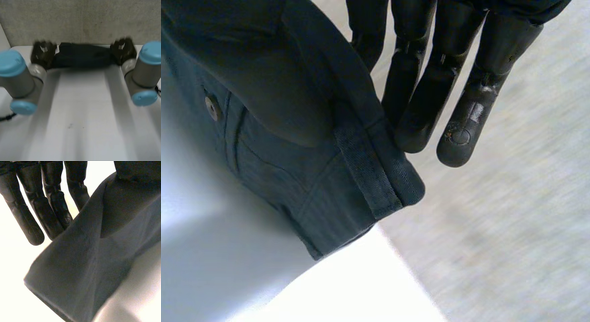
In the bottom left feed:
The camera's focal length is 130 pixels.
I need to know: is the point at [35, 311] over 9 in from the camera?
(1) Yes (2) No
1

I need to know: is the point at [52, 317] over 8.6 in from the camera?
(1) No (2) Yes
2

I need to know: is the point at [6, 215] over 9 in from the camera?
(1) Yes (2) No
1

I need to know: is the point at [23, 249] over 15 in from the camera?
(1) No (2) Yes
2

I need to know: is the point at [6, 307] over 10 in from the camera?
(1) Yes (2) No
1

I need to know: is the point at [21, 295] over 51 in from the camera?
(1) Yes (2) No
2

